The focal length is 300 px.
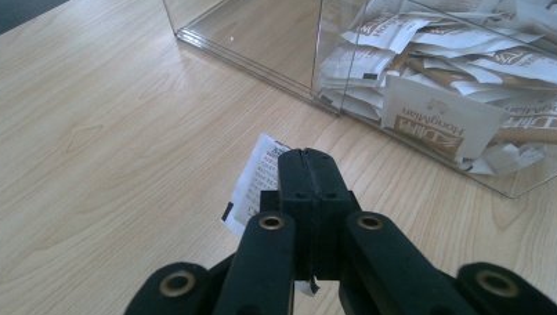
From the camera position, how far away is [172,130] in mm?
231

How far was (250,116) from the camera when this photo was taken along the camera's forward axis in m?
0.240

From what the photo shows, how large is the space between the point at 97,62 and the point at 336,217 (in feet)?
0.937

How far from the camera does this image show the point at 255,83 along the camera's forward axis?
0.260 meters

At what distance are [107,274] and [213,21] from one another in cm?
25.3

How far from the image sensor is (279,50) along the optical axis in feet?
0.933

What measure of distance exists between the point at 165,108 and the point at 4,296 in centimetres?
15.5

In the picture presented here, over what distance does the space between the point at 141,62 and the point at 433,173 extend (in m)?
0.263

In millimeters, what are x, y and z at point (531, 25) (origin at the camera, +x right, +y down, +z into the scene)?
(165, -86, 198)

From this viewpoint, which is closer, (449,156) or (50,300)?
(50,300)

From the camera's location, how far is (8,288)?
6.54 inches

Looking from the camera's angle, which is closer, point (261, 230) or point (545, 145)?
point (261, 230)

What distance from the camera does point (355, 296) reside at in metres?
0.071

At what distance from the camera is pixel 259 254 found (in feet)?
0.206

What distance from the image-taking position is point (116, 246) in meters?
0.180

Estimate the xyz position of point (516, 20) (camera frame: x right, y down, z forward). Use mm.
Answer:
(160, -92, 203)

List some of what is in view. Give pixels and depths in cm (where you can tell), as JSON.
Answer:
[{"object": "sachets", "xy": [436, 68], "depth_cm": 20.1}, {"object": "white sachet", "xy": [255, 183]}, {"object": "box wall", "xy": [256, 57], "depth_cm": 27.8}]
